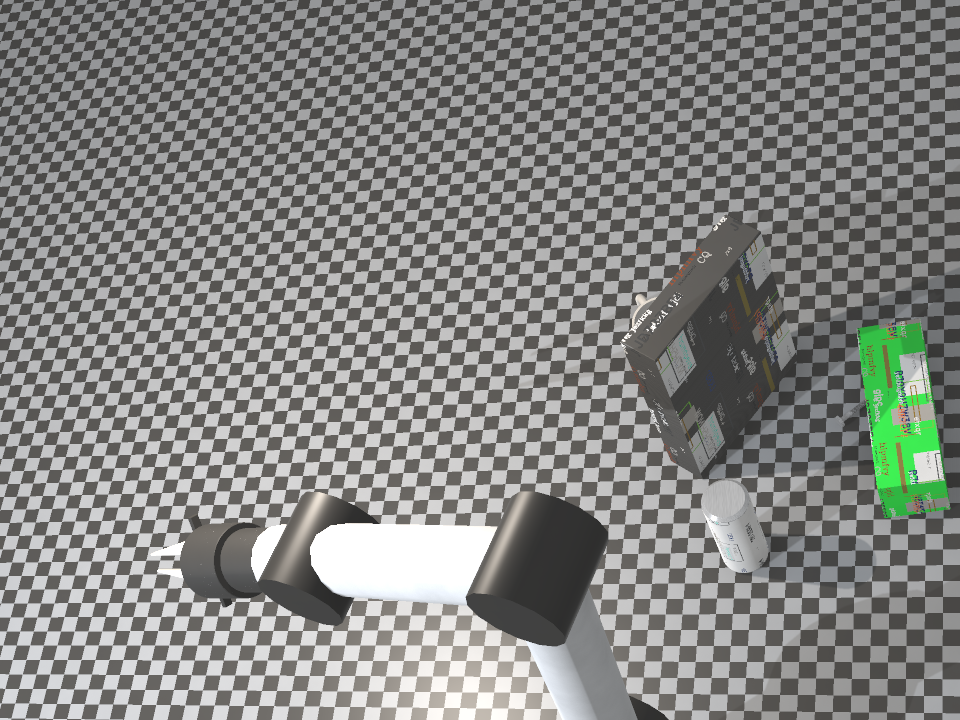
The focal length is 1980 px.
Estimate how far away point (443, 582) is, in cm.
167.5
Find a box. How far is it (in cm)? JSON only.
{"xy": [712, 346], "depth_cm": 218.1}
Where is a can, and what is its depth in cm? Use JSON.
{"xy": [734, 525], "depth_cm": 213.6}
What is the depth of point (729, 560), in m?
2.21
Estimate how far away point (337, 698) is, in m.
2.30
